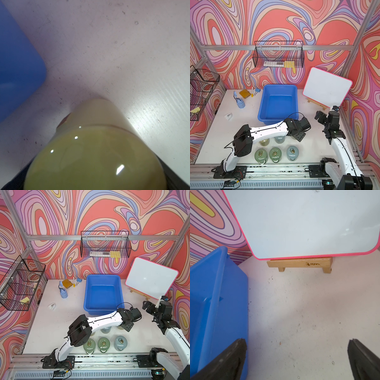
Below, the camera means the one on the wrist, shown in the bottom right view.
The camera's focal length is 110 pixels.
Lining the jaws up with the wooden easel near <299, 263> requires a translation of 0.0 inches left and 0.3 inches up.
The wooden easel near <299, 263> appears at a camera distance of 11.1 inches.
